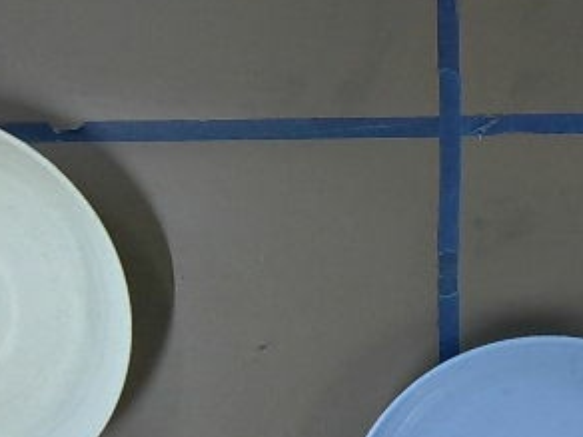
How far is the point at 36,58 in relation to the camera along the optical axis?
45.7 cm

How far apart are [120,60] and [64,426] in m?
0.182

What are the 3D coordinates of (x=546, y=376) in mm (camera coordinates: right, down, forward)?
(127, 79, 455)

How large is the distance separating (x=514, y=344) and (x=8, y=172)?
25.3cm

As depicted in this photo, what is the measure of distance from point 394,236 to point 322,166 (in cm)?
4.9

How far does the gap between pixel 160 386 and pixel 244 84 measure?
6.26 inches

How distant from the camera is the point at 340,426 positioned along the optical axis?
47.8 centimetres

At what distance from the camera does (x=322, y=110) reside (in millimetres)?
448

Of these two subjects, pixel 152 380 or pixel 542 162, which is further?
pixel 152 380

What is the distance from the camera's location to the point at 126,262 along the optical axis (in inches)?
18.56

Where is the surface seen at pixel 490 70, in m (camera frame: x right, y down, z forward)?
(0.094, -0.071, 0.436)

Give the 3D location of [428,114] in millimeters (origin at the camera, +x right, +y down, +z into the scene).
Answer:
(66, -50, 443)

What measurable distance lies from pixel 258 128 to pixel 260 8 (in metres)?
0.056

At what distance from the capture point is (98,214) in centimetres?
46.8

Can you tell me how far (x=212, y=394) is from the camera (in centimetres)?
48.1

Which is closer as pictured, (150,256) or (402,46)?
(402,46)

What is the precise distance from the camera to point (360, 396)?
0.474m

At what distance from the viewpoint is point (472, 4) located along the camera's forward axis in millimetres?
431

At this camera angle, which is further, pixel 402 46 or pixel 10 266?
pixel 10 266

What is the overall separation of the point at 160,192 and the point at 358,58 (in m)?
0.116

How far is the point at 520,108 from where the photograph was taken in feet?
1.437
